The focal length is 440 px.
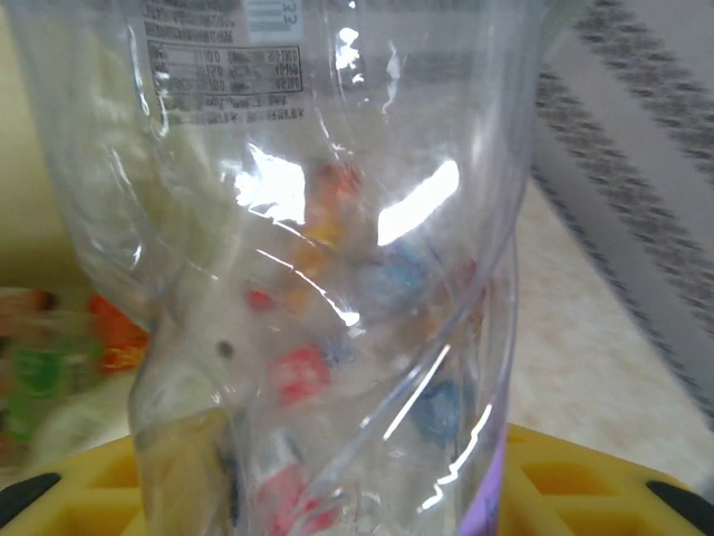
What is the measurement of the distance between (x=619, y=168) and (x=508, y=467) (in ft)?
2.57

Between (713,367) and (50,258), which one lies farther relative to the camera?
(713,367)

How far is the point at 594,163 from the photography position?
0.74 meters

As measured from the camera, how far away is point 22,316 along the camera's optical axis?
360 millimetres

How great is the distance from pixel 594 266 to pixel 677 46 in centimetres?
32.6

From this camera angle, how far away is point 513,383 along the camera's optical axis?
0.56 metres

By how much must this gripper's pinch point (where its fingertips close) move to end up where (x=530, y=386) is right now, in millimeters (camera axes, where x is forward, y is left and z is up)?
(473, -234, -115)

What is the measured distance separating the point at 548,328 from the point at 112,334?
1.790ft

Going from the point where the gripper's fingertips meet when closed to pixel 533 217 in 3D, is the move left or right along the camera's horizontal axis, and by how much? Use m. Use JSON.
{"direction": "right", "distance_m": 0.303}

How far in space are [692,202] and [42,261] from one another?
32.18 inches

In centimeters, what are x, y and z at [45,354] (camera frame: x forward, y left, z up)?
(33.9, 23.8, -6.5)

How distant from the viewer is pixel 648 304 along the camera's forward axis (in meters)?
0.72

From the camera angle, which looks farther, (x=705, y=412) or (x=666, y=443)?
(x=705, y=412)

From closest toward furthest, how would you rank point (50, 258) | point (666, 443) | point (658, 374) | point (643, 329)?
1. point (50, 258)
2. point (666, 443)
3. point (658, 374)
4. point (643, 329)

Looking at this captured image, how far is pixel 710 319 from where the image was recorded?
651mm

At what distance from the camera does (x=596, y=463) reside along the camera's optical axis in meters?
0.07

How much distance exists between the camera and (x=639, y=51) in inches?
24.95

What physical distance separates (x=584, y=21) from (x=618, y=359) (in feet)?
1.72

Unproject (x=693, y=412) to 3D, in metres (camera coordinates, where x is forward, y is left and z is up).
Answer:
(0.626, -0.496, -0.203)

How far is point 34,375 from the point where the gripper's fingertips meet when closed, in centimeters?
34.4

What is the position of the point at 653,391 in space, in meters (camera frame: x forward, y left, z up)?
(0.622, -0.435, -0.172)

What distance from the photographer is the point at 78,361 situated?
0.35 m

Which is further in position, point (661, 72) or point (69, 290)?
point (661, 72)

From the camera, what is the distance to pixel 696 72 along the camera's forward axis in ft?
1.92

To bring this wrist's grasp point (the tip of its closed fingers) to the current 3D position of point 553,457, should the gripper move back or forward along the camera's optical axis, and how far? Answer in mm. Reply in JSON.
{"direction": "back", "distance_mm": 23}

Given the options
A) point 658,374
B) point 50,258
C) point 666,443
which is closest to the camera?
point 50,258

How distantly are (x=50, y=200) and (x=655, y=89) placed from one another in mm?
768
